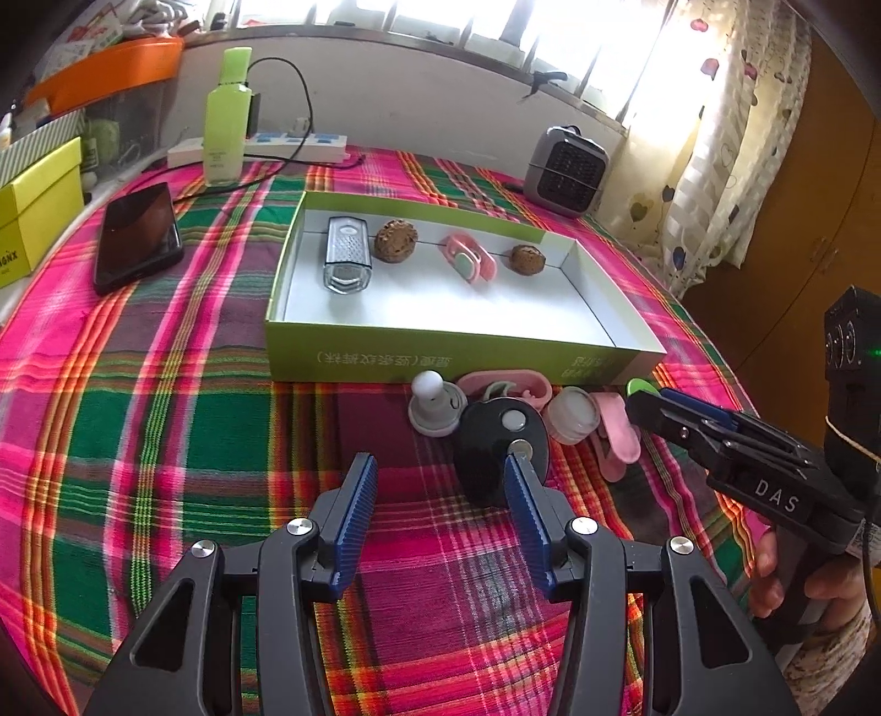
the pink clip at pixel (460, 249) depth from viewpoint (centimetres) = 24.1
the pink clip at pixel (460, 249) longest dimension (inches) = 1.8
